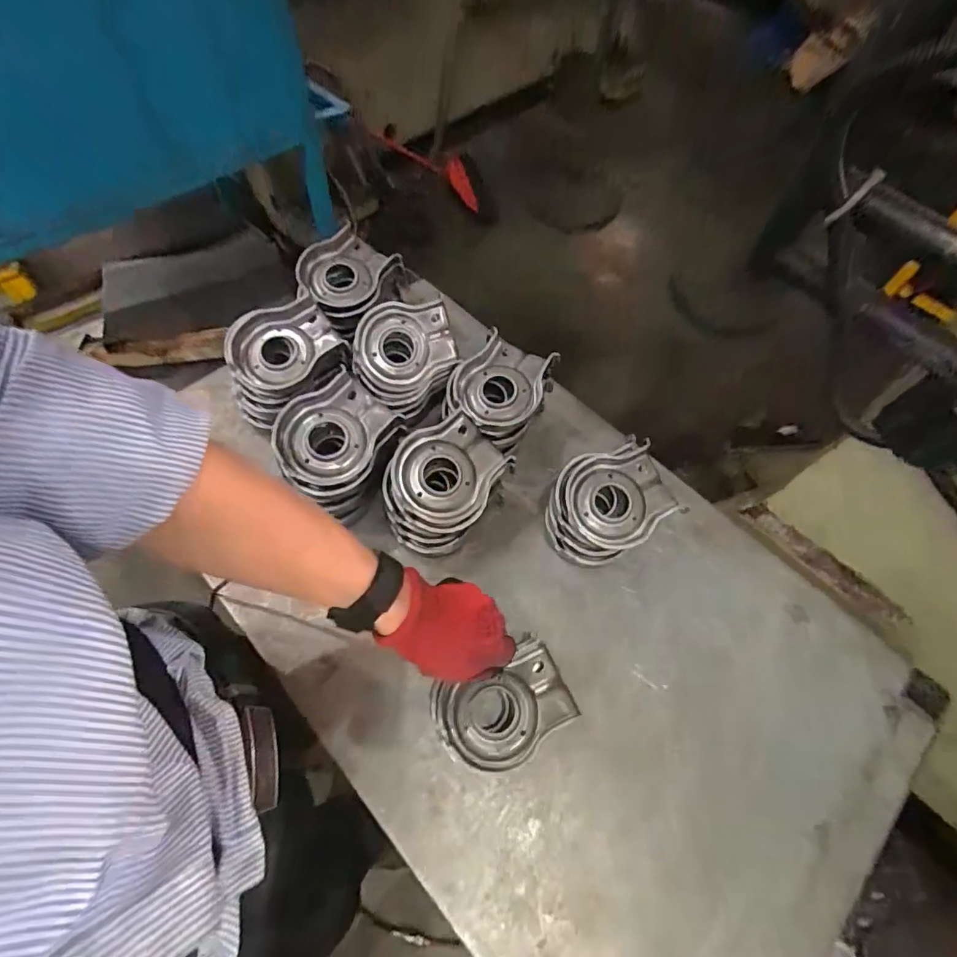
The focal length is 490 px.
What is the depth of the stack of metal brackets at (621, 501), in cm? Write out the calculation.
Endpoints: (546, 533), (659, 473)
Real span ≈ 14.8 cm
Apparent span = √((659 − 546)² + (533 − 473)²) = 128 px
Distance = focal length × real span ÷ apparent span = 490 × 14.8 ÷ 128 = 56.7 cm
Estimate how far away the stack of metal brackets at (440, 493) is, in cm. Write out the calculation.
Endpoints: (479, 430), (397, 541)
Real span ≈ 15.6 cm
Apparent span = √((479 − 397)² + (541 − 430)²) = 138 px
Distance = focal length × real span ÷ apparent span = 490 × 15.6 ÷ 138 = 55.4 cm
